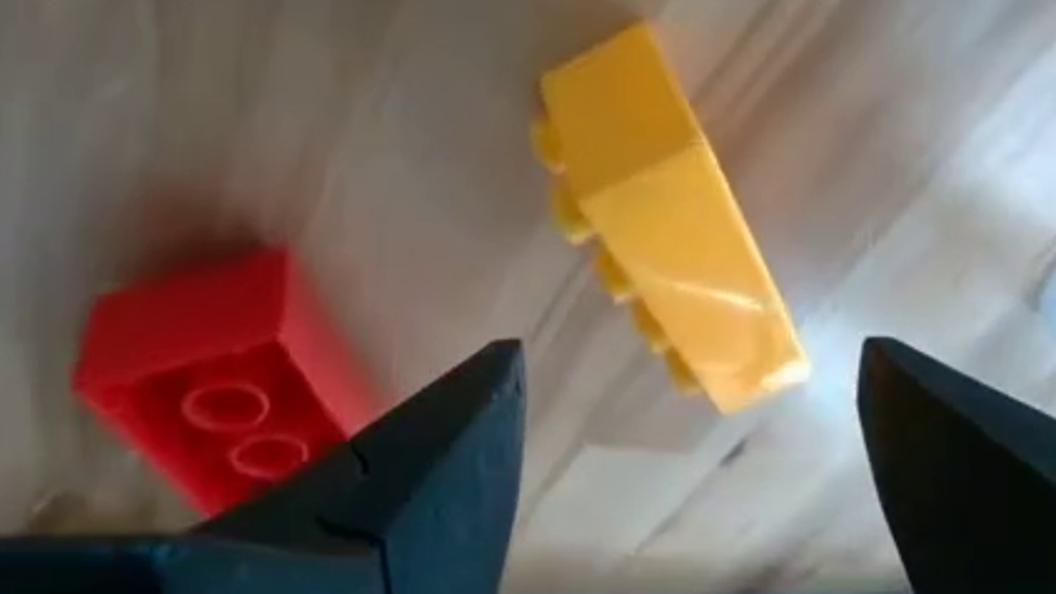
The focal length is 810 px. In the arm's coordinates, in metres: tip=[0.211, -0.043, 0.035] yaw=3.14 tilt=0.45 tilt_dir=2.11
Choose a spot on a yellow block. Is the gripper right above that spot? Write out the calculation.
Yellow block: at (672, 243)
Going straight down, the gripper lands at: (661, 271)
Offset right in the image ~ 0.002 m
Offset up in the image ~ 0.005 m
Image right, in the arm's axes = (cos(yaw), sin(yaw)) = (cos(3.14), sin(3.14)) = (-1.000, 0.002)
Image up, in the arm's axes = (-sin(yaw), cos(yaw)) = (-0.002, -1.000)
Move = offset right * image right + offset up * image up = 0.002 * (-1.000, 0.002) + 0.005 * (-0.002, -1.000) = (-0.002, -0.005) m
Target = tip + move = (0.211, -0.043) + (-0.002, -0.005) = (0.209, -0.048) m
Length of the move = sqrt((-0.002)**2 + (-0.005)**2) = 0.005 m
Lined up (within 0.02 m)? 0.005 < 0.02, so yes
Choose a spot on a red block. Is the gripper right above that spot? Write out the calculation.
Red block: at (210, 385)
Going straight down, the gripper lands at: (661, 271)
Offset right in the image ~ -0.071 m
Offset up in the image ~ -0.016 m
Image right, in the arm's axes = (cos(yaw), sin(yaw)) = (cos(3.14), sin(3.14)) = (-1.000, 0.002)
Image up, in the arm's axes = (-sin(yaw), cos(yaw)) = (-0.002, -1.000)
Move = offset right * image right + offset up * image up = -0.071 * (-1.000, 0.002) + (-0.016) * (-0.002, -1.000) = (0.071, 0.016) m
Target = tip + move = (0.211, -0.043) + (0.071, 0.016) = (0.282, -0.027) m
Length of the move = sqrt(0.071**2 + 0.016**2) = 0.073 m
Lined up (within 0.02 m)? 0.073 >= 0.02, so no
